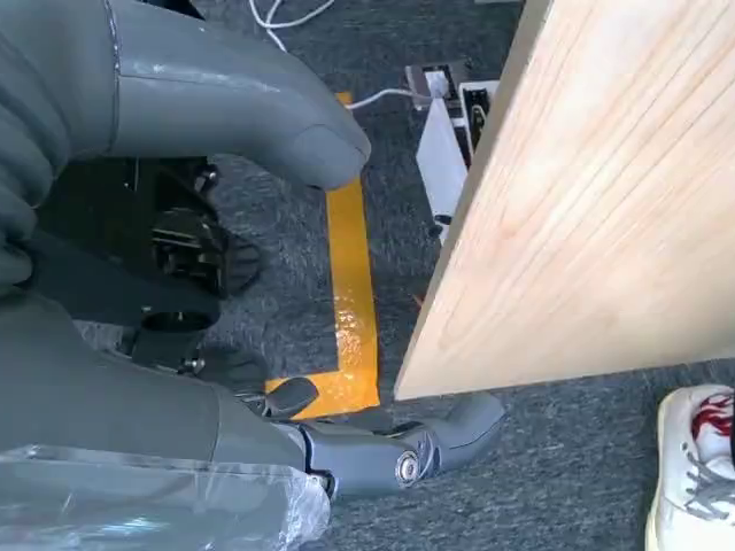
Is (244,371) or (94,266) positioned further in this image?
(244,371)

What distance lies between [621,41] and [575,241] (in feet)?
0.520

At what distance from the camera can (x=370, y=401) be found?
0.743m

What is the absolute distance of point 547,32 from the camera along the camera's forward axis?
156 mm

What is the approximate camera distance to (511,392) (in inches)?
29.43

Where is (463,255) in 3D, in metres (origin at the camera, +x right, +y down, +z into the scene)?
(0.058, -0.012, 0.301)

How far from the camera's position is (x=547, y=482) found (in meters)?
0.701

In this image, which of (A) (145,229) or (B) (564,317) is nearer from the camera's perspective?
(A) (145,229)

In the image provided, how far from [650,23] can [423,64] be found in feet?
3.036

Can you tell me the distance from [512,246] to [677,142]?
0.102 metres

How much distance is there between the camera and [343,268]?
0.826m

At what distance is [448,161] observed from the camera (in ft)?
2.571

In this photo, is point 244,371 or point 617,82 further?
point 244,371

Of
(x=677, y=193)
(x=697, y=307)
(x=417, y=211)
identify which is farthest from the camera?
(x=417, y=211)

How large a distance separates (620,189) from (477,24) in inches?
38.43

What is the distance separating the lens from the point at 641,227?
29.9 centimetres

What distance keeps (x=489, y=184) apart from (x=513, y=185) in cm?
1.4

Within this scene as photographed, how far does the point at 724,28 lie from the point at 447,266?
0.183 metres

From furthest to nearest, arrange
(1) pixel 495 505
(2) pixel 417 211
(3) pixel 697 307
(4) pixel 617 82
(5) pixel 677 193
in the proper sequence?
1. (2) pixel 417 211
2. (1) pixel 495 505
3. (3) pixel 697 307
4. (5) pixel 677 193
5. (4) pixel 617 82

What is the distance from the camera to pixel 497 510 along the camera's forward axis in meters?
0.683

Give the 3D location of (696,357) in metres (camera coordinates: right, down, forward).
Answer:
(0.508, 0.127, 0.755)

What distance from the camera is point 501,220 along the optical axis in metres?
0.266

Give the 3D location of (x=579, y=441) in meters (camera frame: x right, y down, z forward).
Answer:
(0.313, 0.245, 0.726)
